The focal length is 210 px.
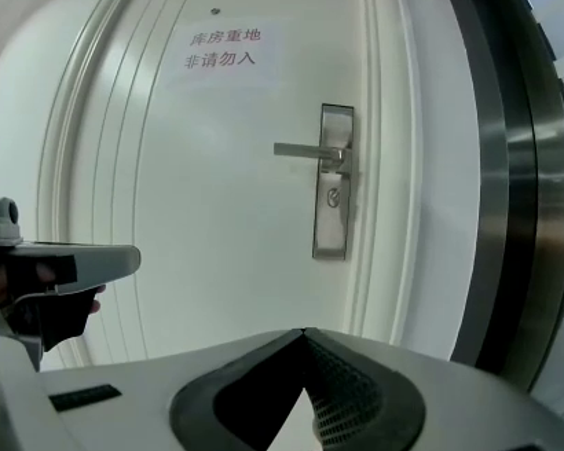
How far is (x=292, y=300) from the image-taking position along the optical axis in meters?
0.434

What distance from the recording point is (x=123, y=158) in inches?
18.00

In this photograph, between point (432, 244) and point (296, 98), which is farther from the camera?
point (296, 98)

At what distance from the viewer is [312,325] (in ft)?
1.419

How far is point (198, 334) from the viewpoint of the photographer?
0.462 meters

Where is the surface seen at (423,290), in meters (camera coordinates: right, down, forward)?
(0.297, 0.140, 0.372)

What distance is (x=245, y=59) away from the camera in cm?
41.6

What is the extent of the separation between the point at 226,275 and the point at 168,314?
195mm

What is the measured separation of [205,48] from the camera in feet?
1.386

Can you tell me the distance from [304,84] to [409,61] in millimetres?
239

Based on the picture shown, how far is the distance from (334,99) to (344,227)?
0.280m

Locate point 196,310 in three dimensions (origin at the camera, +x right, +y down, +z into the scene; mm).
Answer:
(-205, 198, 458)

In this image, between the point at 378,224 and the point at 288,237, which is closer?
the point at 378,224

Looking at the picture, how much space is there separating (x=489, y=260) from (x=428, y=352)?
25.7 cm

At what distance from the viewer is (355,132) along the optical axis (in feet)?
1.315

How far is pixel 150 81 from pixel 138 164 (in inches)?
8.81

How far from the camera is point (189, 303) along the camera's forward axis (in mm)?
459

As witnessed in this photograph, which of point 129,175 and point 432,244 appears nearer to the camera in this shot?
point 432,244

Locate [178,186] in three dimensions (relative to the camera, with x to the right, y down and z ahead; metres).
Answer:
(-0.235, -0.088, 0.447)

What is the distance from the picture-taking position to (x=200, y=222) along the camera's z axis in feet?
1.463

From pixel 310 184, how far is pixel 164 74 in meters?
0.474
